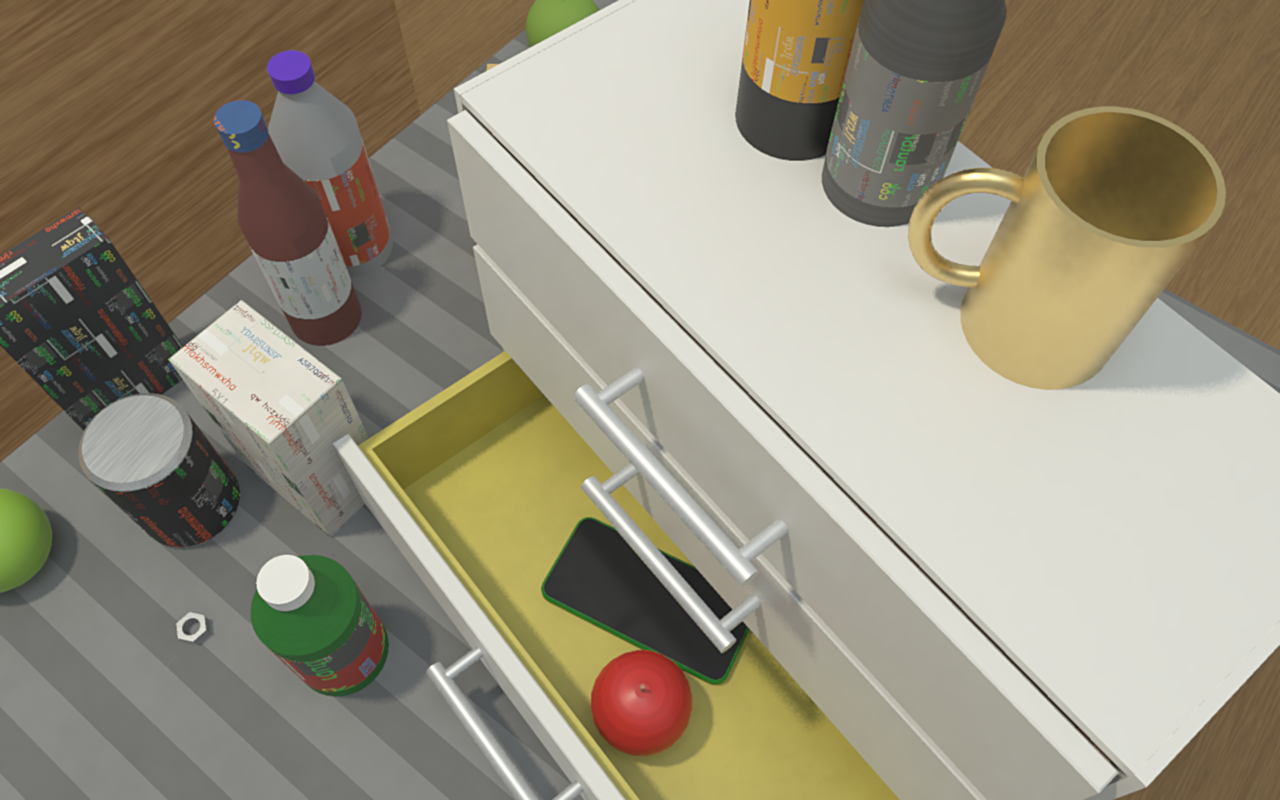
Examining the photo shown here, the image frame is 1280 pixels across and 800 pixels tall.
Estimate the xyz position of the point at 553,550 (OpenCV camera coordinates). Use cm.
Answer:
(-6.4, 11.2, 76.5)

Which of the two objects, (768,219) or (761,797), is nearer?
(768,219)

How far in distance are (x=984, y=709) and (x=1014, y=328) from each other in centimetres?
16.0

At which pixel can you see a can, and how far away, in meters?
(160,470), 0.682 meters

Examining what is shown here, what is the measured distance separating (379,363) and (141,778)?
1.139ft

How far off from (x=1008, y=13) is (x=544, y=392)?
1728mm

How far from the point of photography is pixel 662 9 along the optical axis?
1.910 ft

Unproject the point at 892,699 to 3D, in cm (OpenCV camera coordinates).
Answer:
(12.5, 14.8, 51.0)

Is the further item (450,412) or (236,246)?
(236,246)

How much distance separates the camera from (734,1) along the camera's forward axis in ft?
1.924

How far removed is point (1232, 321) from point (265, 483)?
5.078 feet

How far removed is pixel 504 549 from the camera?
2.510 ft

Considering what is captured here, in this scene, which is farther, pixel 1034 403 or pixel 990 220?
pixel 990 220

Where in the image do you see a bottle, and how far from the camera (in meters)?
(329, 161), 0.776 meters

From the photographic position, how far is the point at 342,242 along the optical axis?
2.803 ft

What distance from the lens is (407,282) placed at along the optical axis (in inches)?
35.18

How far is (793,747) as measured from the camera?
27.49 inches

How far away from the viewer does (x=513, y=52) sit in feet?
3.393

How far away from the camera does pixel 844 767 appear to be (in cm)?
69.2
